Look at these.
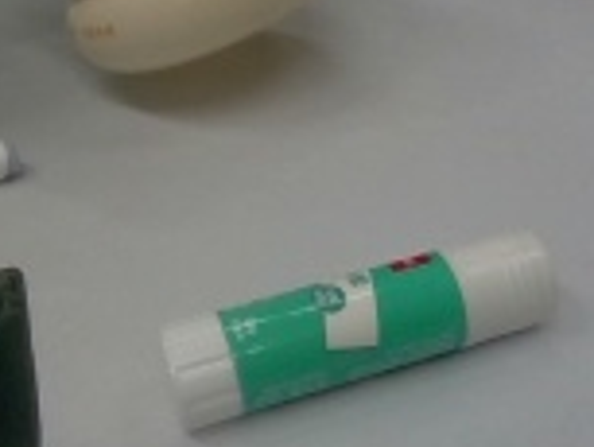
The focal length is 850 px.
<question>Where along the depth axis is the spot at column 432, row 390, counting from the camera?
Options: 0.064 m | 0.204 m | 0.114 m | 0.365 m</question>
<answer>0.204 m</answer>
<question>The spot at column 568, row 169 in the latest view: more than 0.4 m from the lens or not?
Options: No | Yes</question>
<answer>No</answer>
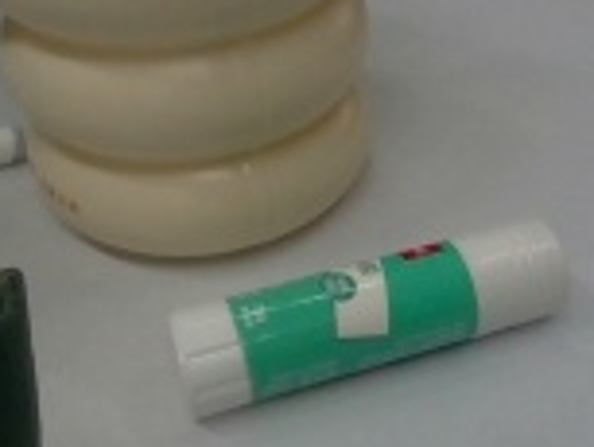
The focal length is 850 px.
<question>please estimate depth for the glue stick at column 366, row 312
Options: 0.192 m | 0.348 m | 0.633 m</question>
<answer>0.192 m</answer>
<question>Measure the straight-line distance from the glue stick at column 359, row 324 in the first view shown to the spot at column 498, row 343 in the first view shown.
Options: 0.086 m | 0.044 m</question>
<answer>0.044 m</answer>
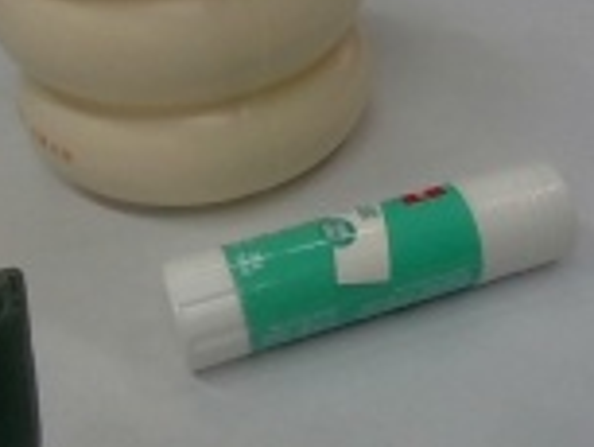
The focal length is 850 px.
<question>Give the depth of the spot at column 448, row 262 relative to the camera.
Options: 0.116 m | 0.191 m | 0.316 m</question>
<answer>0.191 m</answer>
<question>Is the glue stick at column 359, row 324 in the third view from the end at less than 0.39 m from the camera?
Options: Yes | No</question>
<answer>Yes</answer>
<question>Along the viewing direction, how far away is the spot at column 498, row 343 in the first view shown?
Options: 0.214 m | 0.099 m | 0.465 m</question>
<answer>0.214 m</answer>
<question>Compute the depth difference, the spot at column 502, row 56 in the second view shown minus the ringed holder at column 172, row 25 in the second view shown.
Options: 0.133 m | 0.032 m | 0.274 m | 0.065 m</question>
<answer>0.133 m</answer>
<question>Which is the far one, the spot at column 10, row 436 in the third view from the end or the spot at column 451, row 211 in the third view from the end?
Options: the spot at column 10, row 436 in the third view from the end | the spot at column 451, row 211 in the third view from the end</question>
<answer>the spot at column 451, row 211 in the third view from the end</answer>
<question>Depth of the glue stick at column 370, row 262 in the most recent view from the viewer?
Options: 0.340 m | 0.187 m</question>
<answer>0.187 m</answer>
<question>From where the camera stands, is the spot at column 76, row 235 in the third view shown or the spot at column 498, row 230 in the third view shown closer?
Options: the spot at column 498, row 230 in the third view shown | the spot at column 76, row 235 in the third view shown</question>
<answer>the spot at column 498, row 230 in the third view shown</answer>
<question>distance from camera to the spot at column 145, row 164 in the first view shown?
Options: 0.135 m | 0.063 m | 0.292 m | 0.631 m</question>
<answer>0.292 m</answer>
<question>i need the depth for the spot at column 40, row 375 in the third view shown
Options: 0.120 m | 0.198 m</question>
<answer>0.198 m</answer>
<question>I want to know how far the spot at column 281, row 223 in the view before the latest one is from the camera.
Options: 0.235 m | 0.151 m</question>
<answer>0.235 m</answer>
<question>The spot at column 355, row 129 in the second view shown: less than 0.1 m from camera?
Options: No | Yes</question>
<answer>No</answer>
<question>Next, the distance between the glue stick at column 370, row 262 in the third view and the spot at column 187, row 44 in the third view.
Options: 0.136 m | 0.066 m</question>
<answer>0.066 m</answer>
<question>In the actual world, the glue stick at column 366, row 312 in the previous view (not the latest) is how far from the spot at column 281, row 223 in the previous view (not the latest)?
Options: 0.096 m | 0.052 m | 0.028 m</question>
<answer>0.052 m</answer>
